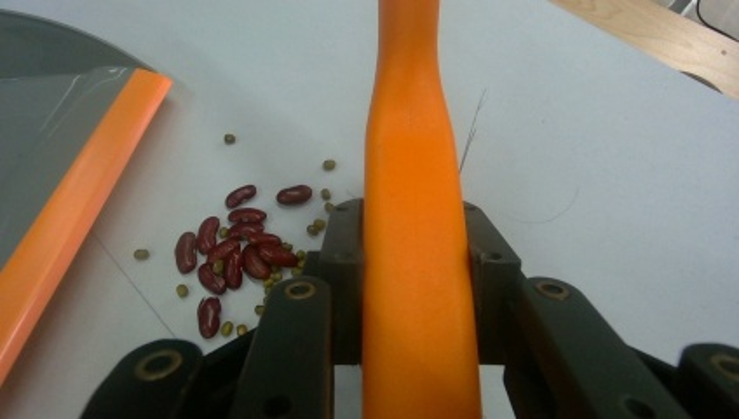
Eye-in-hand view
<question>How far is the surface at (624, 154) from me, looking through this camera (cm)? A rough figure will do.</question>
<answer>The depth is 20 cm.</answer>
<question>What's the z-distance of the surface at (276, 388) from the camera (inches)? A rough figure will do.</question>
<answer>Depth: 2 in.</answer>
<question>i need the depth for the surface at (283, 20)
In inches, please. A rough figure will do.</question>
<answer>About 9 in from the camera.</answer>
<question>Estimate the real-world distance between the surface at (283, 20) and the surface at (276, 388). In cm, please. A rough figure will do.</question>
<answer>They're about 23 cm apart.</answer>
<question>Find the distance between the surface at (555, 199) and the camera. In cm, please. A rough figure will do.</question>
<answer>Somewhere near 18 cm.</answer>
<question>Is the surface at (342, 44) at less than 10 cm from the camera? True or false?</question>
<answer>false</answer>
